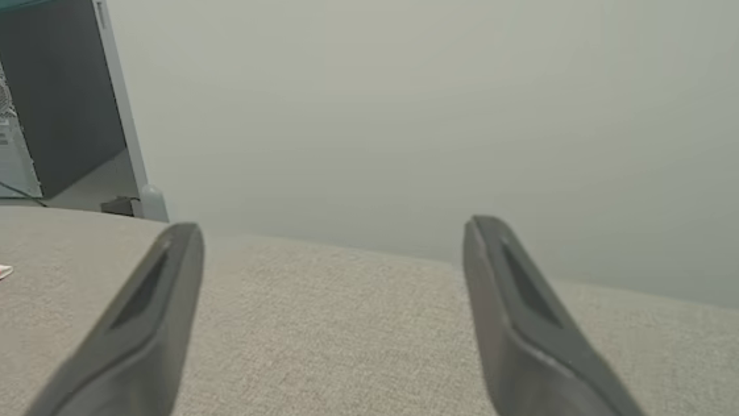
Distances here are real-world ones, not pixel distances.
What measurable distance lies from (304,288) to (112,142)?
5.277 feet

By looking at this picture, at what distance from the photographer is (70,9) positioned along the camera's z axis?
154.4 centimetres

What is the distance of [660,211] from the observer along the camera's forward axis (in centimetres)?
61.6

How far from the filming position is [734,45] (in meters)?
0.539

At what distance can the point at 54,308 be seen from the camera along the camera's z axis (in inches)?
14.93

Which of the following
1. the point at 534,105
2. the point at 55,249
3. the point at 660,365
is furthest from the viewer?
the point at 534,105

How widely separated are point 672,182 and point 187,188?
0.597 m

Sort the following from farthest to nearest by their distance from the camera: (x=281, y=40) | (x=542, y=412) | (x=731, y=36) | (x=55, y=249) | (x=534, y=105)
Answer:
(x=281, y=40)
(x=534, y=105)
(x=731, y=36)
(x=55, y=249)
(x=542, y=412)

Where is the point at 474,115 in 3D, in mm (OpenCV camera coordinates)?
(105, -93, 660)

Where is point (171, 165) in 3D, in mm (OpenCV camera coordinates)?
(-275, -59, 885)

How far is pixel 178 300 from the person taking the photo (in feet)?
0.293

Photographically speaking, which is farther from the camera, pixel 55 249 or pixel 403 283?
pixel 55 249

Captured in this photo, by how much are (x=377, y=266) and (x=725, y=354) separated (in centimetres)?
20.0

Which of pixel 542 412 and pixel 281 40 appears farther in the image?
pixel 281 40

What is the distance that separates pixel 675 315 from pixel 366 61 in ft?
1.398

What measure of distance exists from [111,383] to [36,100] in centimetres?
155.3

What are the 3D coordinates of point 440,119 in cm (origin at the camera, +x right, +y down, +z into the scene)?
(7.2, -9.2, 67.7)

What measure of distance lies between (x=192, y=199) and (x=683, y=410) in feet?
2.382

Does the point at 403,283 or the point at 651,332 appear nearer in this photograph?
the point at 651,332

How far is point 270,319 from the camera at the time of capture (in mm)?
356

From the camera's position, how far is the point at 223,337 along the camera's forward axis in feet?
1.113

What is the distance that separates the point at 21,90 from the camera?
136.4 centimetres

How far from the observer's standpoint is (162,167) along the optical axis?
2.935ft
